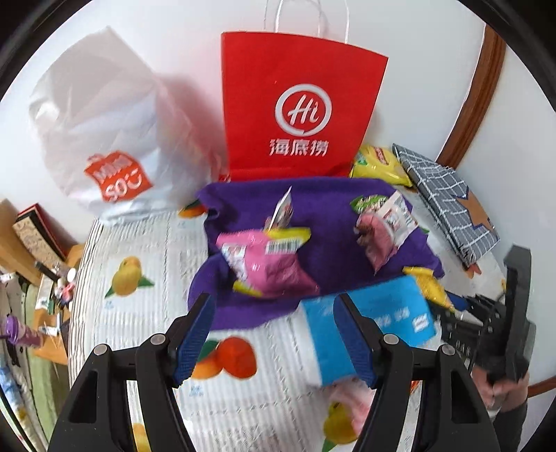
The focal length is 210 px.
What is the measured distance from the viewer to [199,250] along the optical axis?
0.292m

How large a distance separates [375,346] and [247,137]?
302 millimetres

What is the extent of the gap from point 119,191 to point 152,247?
10.1cm

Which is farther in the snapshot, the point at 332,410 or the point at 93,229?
the point at 93,229

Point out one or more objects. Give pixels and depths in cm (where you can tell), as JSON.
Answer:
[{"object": "pink packet", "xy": [268, 264], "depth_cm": 21.3}, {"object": "white plastic bag", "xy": [101, 122]}, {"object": "red paper bag", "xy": [299, 104], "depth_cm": 25.3}]

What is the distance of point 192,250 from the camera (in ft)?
0.953

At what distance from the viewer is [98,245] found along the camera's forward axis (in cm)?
28.0

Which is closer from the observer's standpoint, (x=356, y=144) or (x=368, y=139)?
(x=356, y=144)

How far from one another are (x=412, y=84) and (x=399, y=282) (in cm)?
45.9

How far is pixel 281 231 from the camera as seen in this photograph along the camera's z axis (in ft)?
0.733

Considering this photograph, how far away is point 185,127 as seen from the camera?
263mm

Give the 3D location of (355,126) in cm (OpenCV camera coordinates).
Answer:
(13.1, -18.4, 28.9)

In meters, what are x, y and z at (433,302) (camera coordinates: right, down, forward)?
(0.198, 0.076, 0.202)

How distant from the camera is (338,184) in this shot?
36.1 centimetres

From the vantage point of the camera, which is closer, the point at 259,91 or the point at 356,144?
the point at 259,91

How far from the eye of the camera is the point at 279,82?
0.728 feet

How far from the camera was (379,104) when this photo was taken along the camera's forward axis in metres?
0.365

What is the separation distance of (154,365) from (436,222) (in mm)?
510
